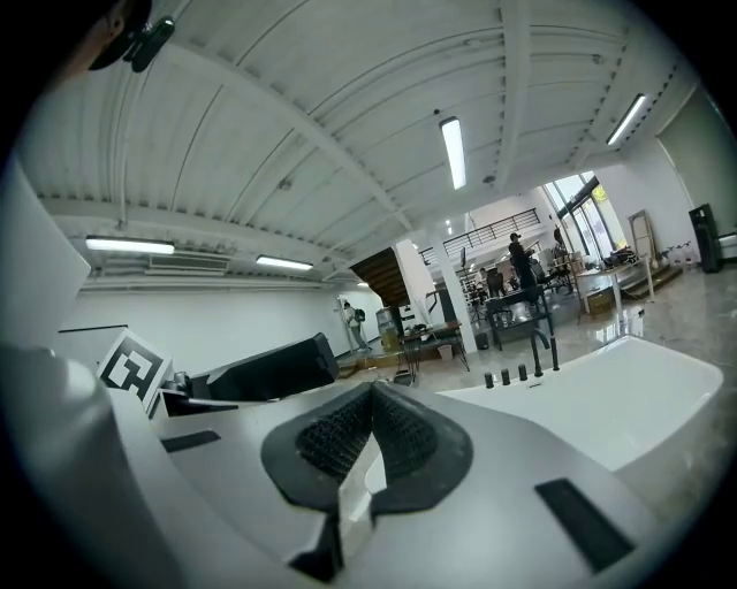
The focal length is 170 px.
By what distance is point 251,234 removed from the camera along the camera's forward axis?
2128 millimetres

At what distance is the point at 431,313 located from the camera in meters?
3.83

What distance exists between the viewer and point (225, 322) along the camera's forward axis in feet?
8.58

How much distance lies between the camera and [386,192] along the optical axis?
2.42 meters

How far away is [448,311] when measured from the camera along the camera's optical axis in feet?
11.51

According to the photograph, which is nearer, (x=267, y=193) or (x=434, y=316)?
(x=267, y=193)

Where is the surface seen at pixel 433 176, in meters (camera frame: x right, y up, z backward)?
(0.882, 1.800, -2.258)

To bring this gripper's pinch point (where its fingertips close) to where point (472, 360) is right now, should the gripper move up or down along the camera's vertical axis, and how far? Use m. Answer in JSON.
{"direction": "down", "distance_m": 1.045}

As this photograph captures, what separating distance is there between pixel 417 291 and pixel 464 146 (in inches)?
116.90

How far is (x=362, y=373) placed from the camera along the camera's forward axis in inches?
151.41

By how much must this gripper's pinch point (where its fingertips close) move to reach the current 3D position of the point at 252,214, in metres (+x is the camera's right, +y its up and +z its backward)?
(-1.626, 1.136, -1.814)

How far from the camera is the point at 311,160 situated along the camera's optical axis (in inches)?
59.45

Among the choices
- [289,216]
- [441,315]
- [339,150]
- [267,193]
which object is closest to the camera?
[339,150]

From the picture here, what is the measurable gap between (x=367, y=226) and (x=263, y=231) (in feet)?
5.84

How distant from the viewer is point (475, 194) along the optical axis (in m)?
2.91

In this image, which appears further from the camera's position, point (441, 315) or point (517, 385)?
point (441, 315)

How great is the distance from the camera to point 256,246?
259.7 cm

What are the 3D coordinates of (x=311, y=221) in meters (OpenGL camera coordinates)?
(-1.013, 1.181, -2.558)

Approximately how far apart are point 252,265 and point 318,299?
7.073 feet

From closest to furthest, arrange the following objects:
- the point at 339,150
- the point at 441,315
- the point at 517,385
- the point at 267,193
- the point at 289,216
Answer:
the point at 517,385
the point at 339,150
the point at 267,193
the point at 289,216
the point at 441,315

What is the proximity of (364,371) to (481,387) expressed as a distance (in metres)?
3.41

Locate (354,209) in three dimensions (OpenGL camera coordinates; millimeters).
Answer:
(-336, 1374, -2613)

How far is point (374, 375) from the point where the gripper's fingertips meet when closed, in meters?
3.71

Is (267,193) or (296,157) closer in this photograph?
(296,157)

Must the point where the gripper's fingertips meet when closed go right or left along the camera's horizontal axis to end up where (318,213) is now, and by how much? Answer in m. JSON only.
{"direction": "left", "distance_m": 0.853}

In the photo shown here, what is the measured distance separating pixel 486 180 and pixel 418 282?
2745 mm

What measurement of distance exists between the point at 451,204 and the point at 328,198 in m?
2.45
